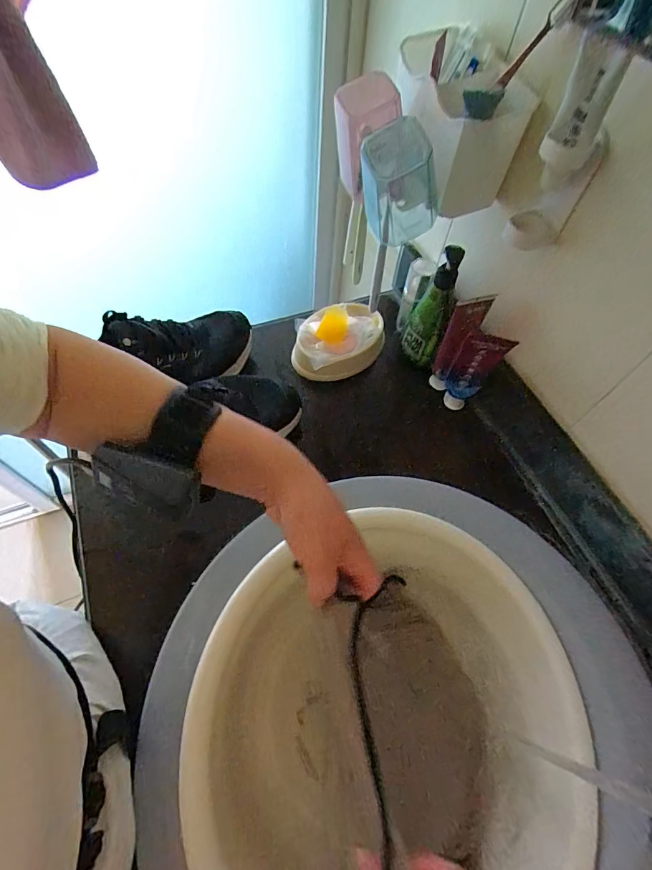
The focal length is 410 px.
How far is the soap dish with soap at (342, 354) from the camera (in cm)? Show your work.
Opposite edges: (294, 342), (384, 342)
Physical span ≈ 13.2 cm
Span in the image = 384 - 294 = 90 px
Depth = focal length × physical span / span in the image = 410 × 13.2 / 90 = 60.1 cm
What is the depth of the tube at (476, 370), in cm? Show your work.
Opposite edges: (505, 338), (445, 406)
Physical span ≈ 11.5 cm
Span in the image = √((505 - 445)² + (406 - 338)²) = 91 px
Depth = focal length × physical span / span in the image = 410 × 11.5 / 91 = 51.8 cm
